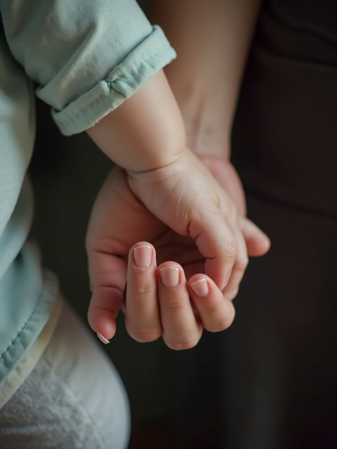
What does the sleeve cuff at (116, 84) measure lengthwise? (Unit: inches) 2.8
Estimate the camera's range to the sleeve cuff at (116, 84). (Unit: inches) 12.8
